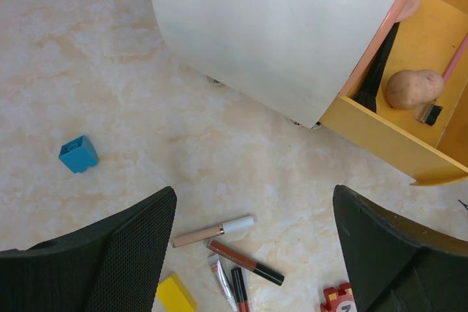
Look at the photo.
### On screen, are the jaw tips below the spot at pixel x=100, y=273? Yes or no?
No.

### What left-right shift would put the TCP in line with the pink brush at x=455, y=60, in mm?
220 mm right or so.

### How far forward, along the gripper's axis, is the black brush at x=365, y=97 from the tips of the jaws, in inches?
About 5.8 in.

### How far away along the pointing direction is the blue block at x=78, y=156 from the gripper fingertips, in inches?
5.5 in from the fingertips.

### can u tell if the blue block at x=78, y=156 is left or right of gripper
Confirmed: left.

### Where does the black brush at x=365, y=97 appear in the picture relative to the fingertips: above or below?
In the picture, the black brush at x=365, y=97 is above the fingertips.

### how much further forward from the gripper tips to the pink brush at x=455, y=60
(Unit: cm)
That'd be 19.6 cm.

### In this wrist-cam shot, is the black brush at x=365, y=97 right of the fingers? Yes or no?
Yes

